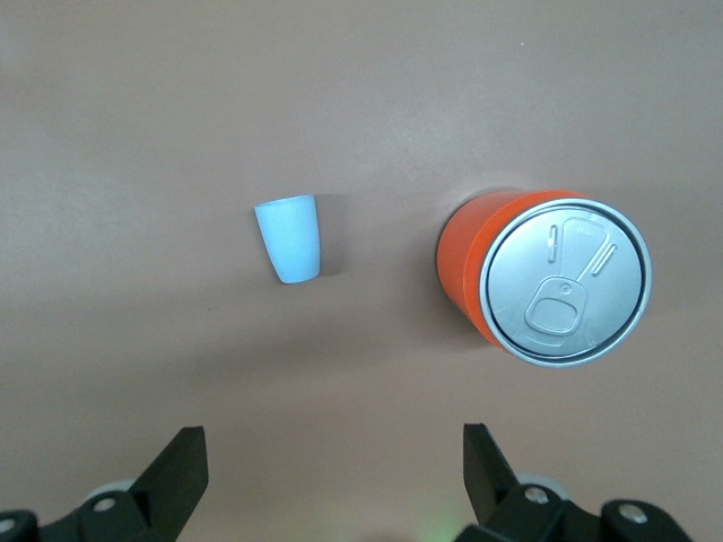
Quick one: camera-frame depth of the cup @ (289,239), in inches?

21.8 in

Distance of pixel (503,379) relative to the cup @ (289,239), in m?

0.371 m

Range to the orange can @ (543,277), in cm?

42.7 cm

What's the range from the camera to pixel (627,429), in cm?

65.5 cm

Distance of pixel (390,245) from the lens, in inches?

24.1 in

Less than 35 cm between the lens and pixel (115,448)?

no

